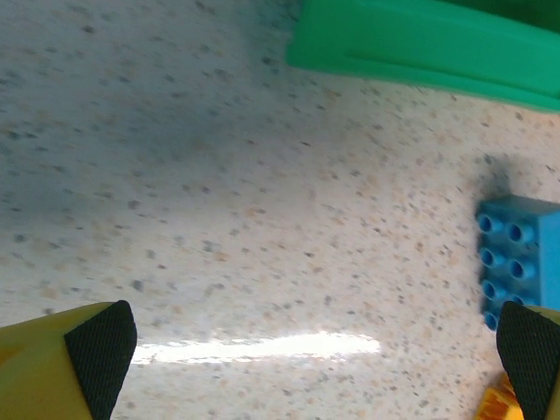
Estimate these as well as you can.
- the blue lego at (528, 240) lateral offset from jaws: 8.6 cm right
- the blue lego at (528, 240) depth along approach from the fingertips: 6.0 cm
